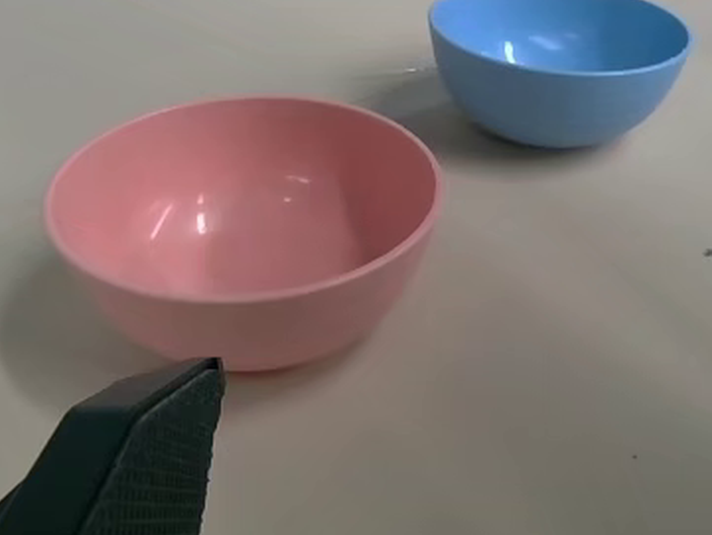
> How far back from the surface at (131, 295) is the surface at (610, 332) along the optical axis in cm?
About 5.9 cm.
> What depth does the camera see the surface at (281, 320) at in cm?
About 21.9 cm.
> Estimate the distance from the camera to the surface at (227, 151). Measure in cm.
About 31.1 cm.
> How much distance separates the camera from the surface at (101, 458) in cm?
About 6.9 cm.
> how far away is the surface at (484, 2) from the camera in this shot
Measure in cm.
About 42.1 cm.
> How far away does the surface at (251, 226) sit from the point where this was shot in cm?
About 30.3 cm.
